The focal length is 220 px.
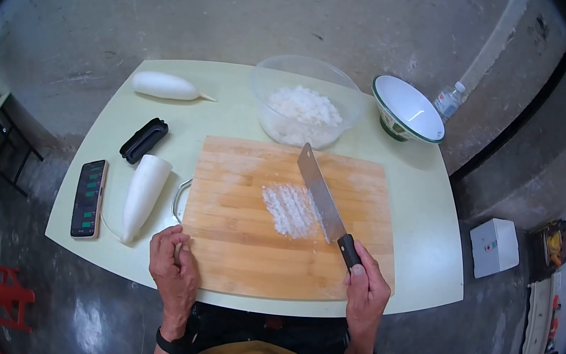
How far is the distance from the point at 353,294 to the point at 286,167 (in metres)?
0.25

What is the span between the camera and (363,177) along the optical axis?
417 millimetres

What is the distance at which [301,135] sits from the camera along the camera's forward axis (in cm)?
42.0

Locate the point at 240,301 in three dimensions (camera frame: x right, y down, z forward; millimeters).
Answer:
(-63, 188, 285)

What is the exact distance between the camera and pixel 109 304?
26.89 inches

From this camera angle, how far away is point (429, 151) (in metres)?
0.54

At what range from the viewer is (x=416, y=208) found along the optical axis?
1.389 feet

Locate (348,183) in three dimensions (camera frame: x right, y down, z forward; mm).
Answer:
(125, 11, 405)

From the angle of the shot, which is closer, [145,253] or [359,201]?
[145,253]

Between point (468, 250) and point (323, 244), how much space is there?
1.73 m

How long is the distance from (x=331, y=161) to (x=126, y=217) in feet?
1.27

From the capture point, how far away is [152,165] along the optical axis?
0.30 metres

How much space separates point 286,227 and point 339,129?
0.25 m

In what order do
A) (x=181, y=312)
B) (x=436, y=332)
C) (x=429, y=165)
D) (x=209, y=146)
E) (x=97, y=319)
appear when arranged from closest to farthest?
(x=181, y=312) → (x=209, y=146) → (x=429, y=165) → (x=97, y=319) → (x=436, y=332)

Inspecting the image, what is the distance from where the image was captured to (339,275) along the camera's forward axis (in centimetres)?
31.5

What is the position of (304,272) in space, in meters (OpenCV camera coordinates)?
(0.034, 0.146, 0.311)

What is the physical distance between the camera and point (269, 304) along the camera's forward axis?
0.29 m

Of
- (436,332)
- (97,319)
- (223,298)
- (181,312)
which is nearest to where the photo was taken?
(181,312)

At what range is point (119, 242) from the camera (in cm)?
28.4

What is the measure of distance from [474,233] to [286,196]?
1928 millimetres

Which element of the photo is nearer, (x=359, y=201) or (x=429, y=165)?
(x=359, y=201)

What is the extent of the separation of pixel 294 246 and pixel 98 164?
1.380 feet

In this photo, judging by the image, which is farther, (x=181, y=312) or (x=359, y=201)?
(x=359, y=201)
